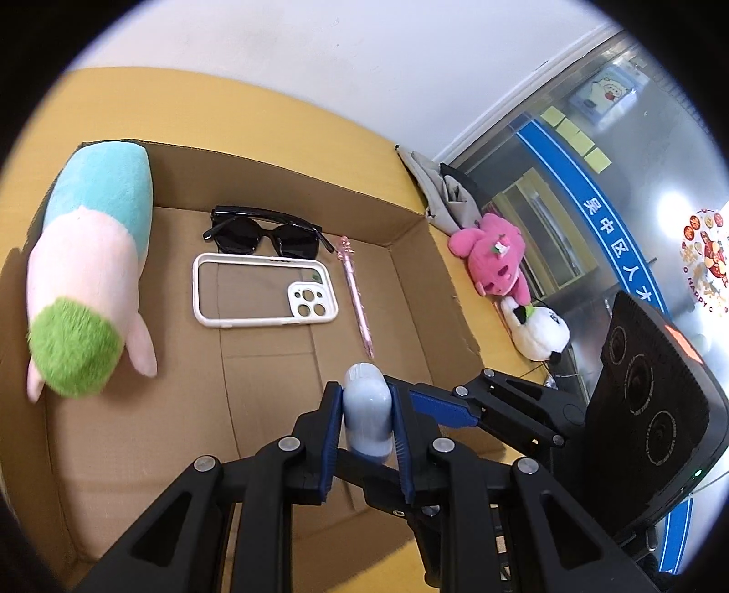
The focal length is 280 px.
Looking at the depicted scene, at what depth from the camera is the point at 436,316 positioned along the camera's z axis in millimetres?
368

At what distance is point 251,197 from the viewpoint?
271mm

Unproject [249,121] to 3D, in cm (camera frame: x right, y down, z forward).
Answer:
(-22.1, -36.4, 40.2)

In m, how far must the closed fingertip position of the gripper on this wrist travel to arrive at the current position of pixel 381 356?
0.20

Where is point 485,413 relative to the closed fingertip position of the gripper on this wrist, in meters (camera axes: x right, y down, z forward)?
(0.064, 0.018, 0.005)

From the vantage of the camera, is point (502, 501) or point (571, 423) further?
point (571, 423)

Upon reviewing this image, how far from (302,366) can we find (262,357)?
0.04 metres

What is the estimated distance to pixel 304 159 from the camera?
17.51 inches

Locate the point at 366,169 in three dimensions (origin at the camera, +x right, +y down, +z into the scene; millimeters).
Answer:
(-1, -328, 570)

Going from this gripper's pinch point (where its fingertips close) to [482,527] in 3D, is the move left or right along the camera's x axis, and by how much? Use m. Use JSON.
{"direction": "right", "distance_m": 0.027}

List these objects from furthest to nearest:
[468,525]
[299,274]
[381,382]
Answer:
[299,274]
[381,382]
[468,525]

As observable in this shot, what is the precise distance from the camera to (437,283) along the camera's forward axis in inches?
14.49

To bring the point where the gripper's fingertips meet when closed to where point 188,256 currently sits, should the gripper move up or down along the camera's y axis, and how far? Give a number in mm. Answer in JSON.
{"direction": "up", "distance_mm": 92}

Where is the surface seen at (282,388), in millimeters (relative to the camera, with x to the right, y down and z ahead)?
(-76, 66, 239)

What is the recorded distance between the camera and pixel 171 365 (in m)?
0.18

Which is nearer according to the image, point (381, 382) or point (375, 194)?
point (381, 382)

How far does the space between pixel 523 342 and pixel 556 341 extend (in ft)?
0.27

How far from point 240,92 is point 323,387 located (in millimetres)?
646

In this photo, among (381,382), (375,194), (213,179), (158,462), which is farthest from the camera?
(375,194)

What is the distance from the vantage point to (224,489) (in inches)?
2.46

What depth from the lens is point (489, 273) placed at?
56.9cm

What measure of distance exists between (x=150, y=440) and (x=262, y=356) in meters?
0.13

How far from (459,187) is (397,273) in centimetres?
41.7

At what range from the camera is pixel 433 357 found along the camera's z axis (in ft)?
1.21

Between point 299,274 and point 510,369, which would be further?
point 510,369

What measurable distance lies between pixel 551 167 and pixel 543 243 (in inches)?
11.05

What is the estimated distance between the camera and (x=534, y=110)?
677mm
